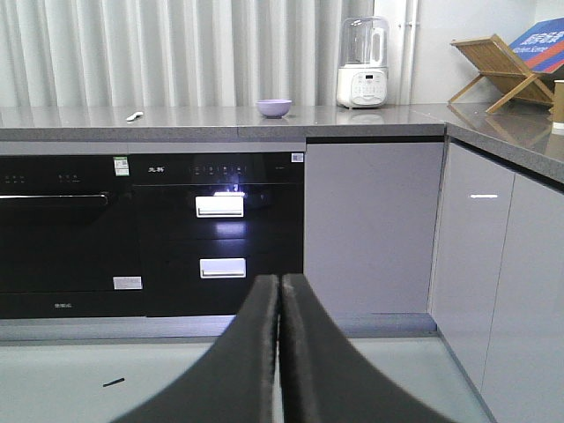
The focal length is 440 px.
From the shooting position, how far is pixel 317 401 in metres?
0.064

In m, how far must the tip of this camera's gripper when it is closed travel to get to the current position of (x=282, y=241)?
1.445

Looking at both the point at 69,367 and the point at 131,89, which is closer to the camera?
the point at 69,367

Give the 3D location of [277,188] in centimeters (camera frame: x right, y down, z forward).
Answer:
(-1.9, -3.2, 149.4)

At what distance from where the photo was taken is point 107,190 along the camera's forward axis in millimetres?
1485

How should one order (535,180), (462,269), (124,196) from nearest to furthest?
(535,180) < (462,269) < (124,196)

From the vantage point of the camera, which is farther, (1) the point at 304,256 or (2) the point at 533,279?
(1) the point at 304,256

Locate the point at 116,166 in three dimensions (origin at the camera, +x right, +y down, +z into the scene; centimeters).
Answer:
(-55.1, -10.1, 146.0)

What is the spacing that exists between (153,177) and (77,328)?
0.684 m

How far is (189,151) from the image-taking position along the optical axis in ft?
4.740

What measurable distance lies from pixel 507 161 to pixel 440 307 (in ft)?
2.128

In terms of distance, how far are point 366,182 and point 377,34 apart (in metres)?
0.680

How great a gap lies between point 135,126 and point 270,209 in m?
0.525

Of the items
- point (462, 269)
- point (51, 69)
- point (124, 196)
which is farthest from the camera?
point (51, 69)

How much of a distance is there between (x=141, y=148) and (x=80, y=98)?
789 millimetres

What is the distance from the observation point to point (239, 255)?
1.574 metres

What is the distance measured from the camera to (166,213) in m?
1.517

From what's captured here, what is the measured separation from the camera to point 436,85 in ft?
6.475

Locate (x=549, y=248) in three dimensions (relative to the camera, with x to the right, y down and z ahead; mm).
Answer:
(545, 104, 903)

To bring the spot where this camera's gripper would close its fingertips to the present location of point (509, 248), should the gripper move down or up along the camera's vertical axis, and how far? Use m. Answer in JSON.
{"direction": "down", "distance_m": 0.091}

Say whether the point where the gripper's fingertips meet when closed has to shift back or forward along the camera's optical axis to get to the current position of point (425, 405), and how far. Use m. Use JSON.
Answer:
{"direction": "back", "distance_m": 0.052}

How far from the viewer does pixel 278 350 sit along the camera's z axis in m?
0.094

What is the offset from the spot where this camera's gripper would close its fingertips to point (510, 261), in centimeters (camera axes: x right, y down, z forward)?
(54.3, 12.2, 93.1)

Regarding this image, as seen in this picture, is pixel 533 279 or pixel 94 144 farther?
pixel 94 144

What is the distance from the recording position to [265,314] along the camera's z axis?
0.094m

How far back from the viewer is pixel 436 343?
5.340 ft

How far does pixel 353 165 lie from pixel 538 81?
0.707 meters
